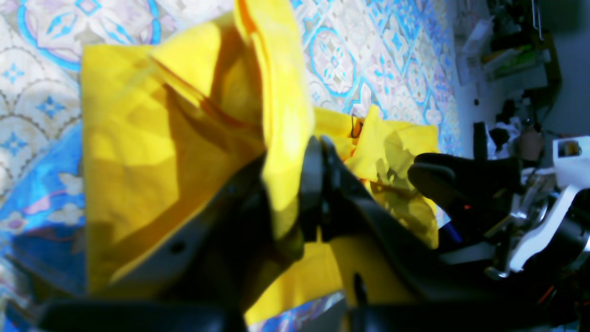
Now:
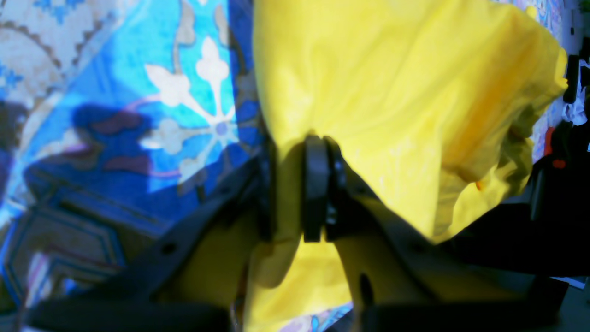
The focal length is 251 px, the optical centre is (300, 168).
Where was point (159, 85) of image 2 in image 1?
[66, 183]
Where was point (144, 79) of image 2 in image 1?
[56, 181]
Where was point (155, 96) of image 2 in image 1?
[62, 190]
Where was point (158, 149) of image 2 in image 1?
[61, 222]
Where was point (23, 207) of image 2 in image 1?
out of view
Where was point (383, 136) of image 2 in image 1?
hidden
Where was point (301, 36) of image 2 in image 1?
[167, 149]
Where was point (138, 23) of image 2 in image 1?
[58, 153]
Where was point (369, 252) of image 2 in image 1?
on the gripper
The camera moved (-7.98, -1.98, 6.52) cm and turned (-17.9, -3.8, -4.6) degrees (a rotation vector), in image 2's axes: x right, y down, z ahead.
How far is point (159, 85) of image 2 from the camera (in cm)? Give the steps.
Match in image 1: (66, 183)
Lens distortion: small
With the camera's turn undone = (66, 183) rotated by (17.9, 3.8, 4.6) degrees = (89, 86)
Disparity in x = 89 − 159 = -70 px
Pixels from centre = 89 − 300 = -211 px
Depth = (focal length × move right − pixels from centre × move ahead) / disparity = (251 × (-7.98) − (-211) × 6.52) / (-70) = (-2002.98 − (-1375.72)) / (-70) = -627.26 / (-70) = 9.0 cm
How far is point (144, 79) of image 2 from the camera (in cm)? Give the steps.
Match in image 1: (56, 181)
Lens distortion: small
With the camera's turn undone = (56, 181) rotated by (17.9, 3.8, 4.6) degrees = (80, 84)
Disparity in x = 80 − 144 = -64 px
Pixels from centre = 80 − 300 = -220 px
Depth = (focal length × move right − pixels from centre × move ahead) / disparity = (251 × (-7.98) − (-220) × 6.52) / (-64) = (-2002.98 − (-1434.4)) / (-64) = -568.58 / (-64) = 8.9 cm
